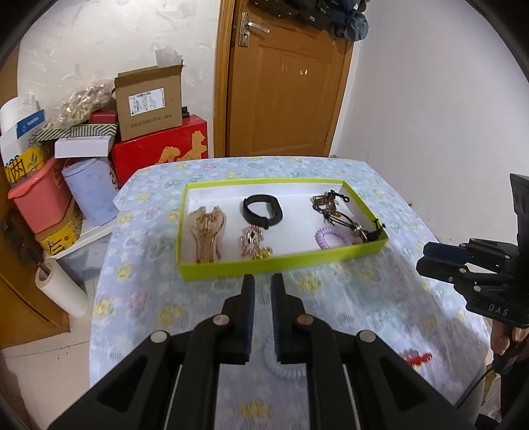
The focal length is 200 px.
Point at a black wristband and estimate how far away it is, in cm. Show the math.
Pixel: (252, 218)
Edge pixels: (242, 212), (282, 212)
Size in the image = 282 − 242 = 40 px
Real size ≈ 5.6 cm
Depth = focal length × real size ÷ size in the image = 200 × 5.6 ÷ 40 = 28.0 cm
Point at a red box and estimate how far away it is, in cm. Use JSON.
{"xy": [184, 142], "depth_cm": 71.3}
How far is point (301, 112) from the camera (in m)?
1.07
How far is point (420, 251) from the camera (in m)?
0.28
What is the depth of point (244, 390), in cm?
14.0
